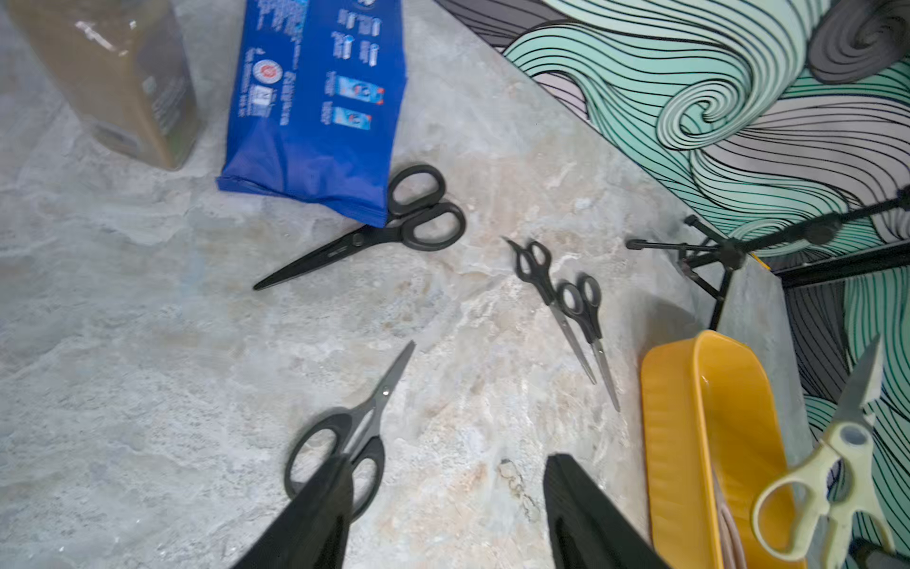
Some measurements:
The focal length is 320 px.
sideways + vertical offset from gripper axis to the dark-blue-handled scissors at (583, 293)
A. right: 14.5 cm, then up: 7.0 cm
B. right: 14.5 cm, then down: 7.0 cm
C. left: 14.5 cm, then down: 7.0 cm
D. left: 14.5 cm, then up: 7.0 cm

B.

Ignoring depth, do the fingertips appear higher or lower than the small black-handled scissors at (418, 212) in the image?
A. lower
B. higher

A.

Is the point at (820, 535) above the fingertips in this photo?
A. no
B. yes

A.

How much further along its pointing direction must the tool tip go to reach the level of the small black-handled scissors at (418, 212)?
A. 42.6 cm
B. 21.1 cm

B.

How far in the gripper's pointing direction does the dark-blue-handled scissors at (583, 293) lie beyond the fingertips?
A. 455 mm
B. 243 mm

B.

